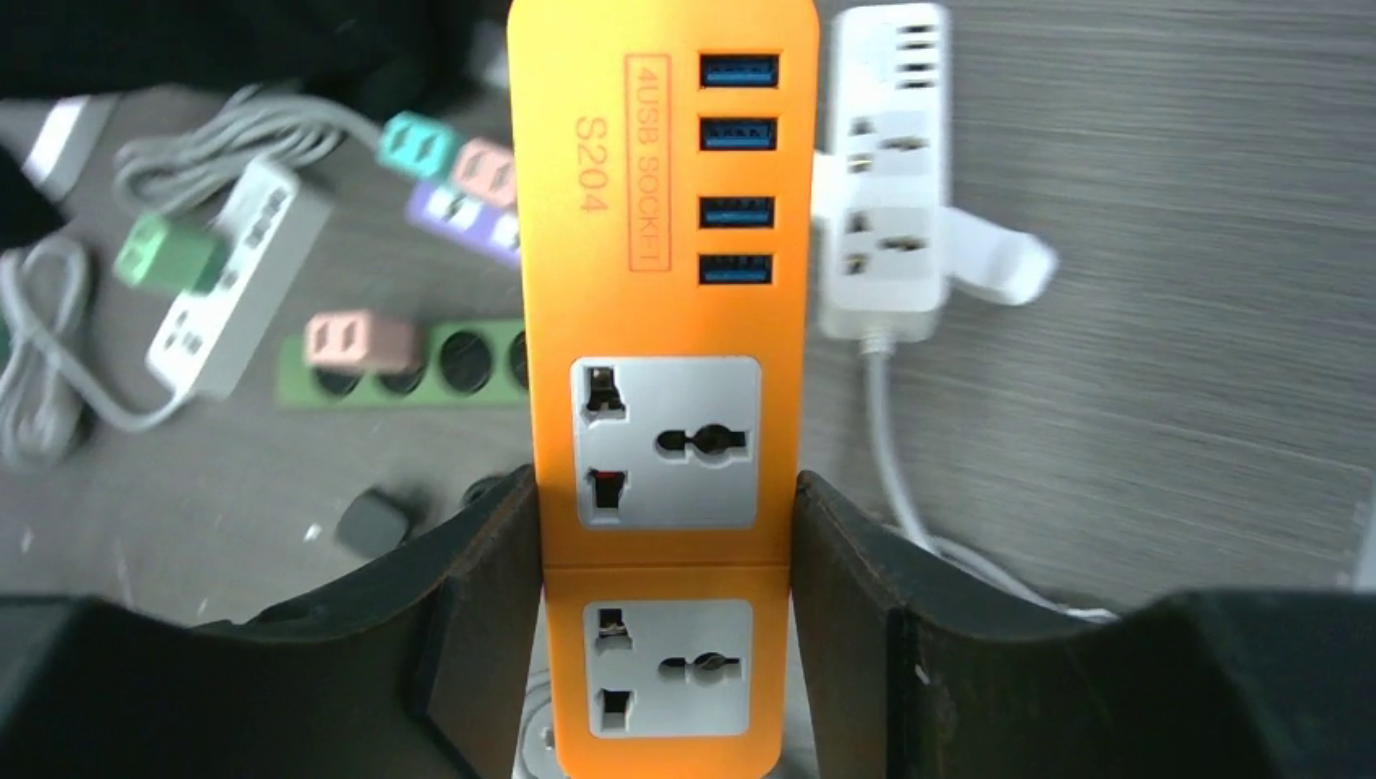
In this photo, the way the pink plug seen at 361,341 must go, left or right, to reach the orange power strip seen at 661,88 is right.
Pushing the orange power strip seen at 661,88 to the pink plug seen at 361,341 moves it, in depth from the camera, farther
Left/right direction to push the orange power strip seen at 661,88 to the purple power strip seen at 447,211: left.
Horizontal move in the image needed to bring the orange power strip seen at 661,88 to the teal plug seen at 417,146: left.
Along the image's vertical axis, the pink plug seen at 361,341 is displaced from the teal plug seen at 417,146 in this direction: down.
